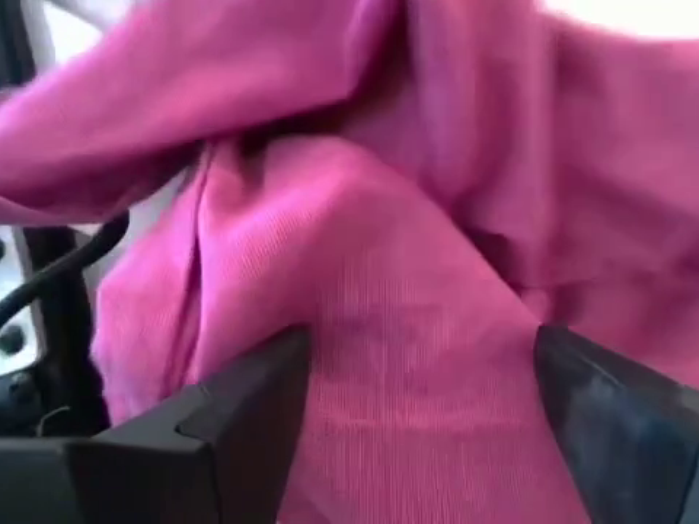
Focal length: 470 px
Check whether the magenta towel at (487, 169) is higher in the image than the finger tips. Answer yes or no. yes
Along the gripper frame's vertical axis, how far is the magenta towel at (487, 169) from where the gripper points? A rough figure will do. 4 centimeters up
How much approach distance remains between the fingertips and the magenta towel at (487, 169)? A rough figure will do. approximately 2 centimeters
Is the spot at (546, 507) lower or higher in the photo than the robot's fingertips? lower
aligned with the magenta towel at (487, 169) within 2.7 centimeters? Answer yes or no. no
